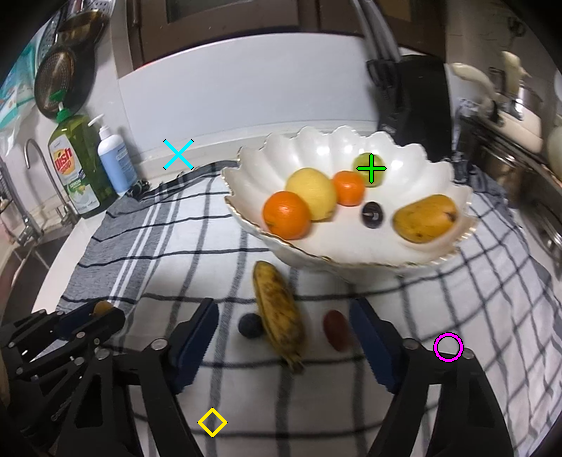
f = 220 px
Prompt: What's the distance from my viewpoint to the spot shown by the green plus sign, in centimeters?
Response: 26.2 centimeters

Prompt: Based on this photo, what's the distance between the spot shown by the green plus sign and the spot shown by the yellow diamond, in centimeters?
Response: 32.3 centimeters

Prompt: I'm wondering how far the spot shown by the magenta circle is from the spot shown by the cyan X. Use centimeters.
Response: 50.9 centimeters

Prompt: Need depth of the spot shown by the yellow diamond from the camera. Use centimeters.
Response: 11.1 centimeters

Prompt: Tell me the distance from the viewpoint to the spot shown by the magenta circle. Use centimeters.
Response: 13.1 centimeters

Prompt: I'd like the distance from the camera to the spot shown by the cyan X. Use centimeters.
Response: 37.7 centimeters

